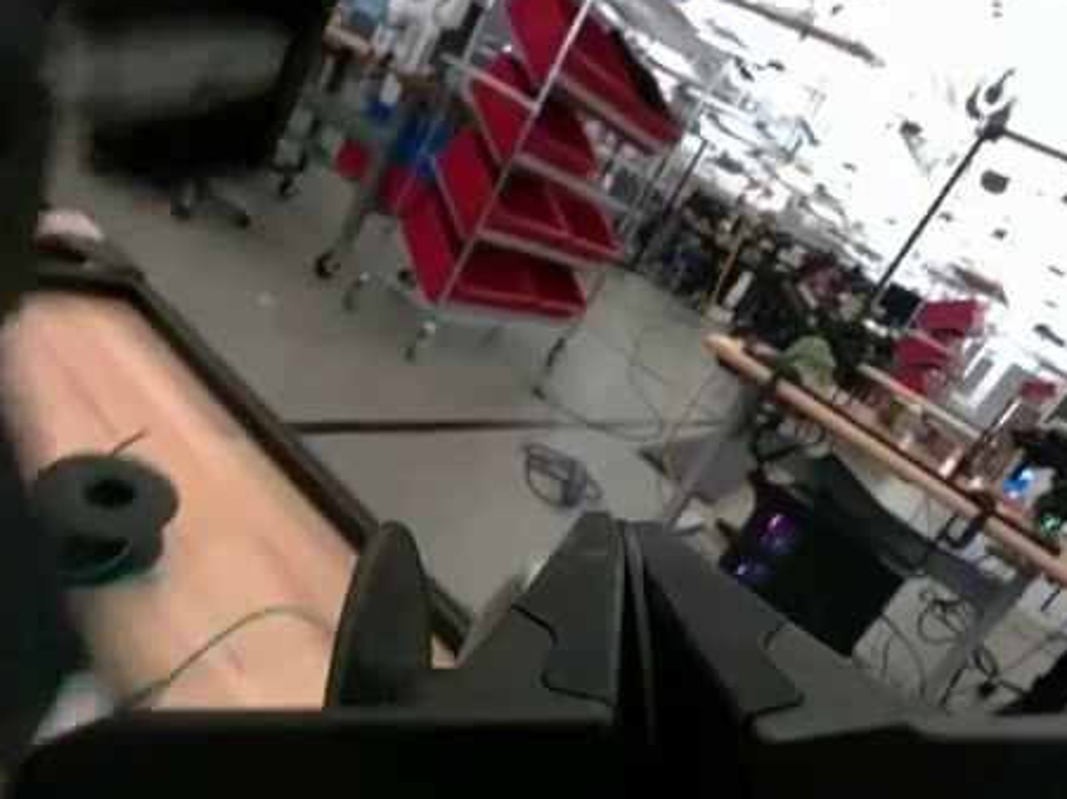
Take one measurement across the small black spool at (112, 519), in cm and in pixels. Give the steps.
Physical span: about 6.8 cm
Edges: (90, 454), (130, 573)
Apparent span = sqrt((130 - 90)^2 + (573 - 454)^2) = 126 px
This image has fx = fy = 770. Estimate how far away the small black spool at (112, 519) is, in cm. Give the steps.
Distance from the camera = focal length * physical span / apparent span = 770 * 6.8 / 126 = 41.6 cm
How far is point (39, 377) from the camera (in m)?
0.516
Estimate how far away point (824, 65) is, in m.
4.690
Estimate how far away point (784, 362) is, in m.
2.341
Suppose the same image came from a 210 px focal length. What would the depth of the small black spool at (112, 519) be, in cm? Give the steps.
Distance from the camera = focal length * physical span / apparent span = 210 * 6.8 / 126 = 11.3 cm
